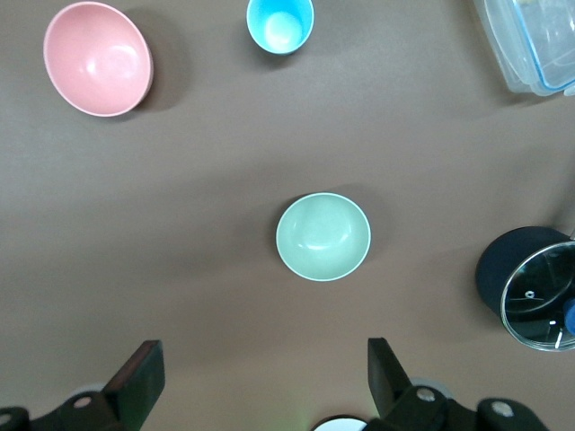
The lateral move that lines the hand up with the green bowl @ (x=324, y=233) is 6.9 cm right.
Measured from the fingertips, the blue bowl @ (x=280, y=24) is 43.4 cm away.
Measured from the camera, the green bowl @ (x=324, y=233) is 54.6 cm away.
